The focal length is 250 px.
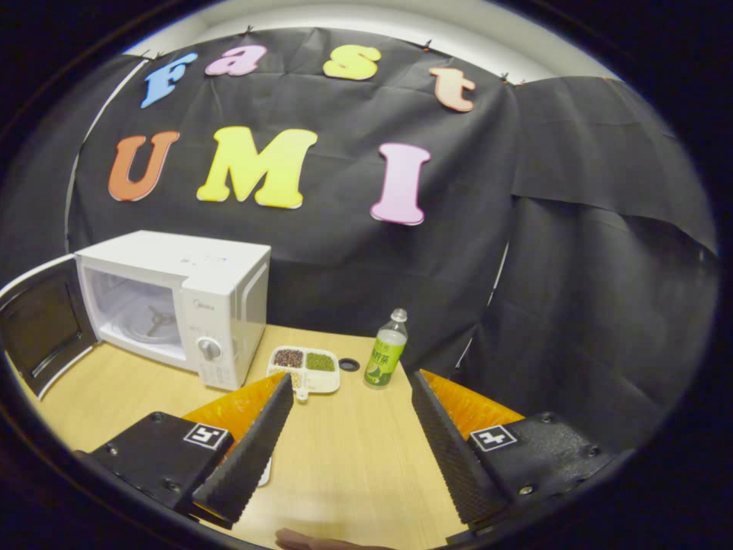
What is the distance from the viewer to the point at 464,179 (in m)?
0.692

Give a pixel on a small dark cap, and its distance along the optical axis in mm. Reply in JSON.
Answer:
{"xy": [350, 366], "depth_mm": 569}

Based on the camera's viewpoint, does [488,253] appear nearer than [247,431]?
No

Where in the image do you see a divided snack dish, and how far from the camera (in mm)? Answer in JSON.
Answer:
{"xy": [306, 364], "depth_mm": 533}

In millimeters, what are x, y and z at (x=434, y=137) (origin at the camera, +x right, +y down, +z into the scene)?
(224, -488, 641)

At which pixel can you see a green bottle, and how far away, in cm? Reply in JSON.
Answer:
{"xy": [385, 357], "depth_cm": 46.7}

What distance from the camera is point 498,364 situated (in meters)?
0.698

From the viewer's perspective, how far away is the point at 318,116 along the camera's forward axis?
1.938ft

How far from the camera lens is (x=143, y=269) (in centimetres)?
29.5

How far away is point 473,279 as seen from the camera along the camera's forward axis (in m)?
0.789

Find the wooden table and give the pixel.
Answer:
[345, 473]

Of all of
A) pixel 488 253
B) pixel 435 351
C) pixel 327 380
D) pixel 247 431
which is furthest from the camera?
pixel 435 351

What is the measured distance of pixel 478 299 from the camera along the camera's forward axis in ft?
2.679

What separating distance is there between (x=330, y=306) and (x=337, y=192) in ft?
1.286

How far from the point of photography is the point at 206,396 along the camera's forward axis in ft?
1.148

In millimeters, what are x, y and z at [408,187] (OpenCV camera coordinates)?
(128, -292, 677)

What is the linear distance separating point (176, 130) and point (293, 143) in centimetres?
45.1

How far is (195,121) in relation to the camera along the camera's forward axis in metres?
0.508

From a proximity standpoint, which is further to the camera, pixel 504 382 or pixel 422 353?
pixel 422 353

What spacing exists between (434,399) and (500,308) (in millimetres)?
770

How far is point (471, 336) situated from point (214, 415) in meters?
0.944
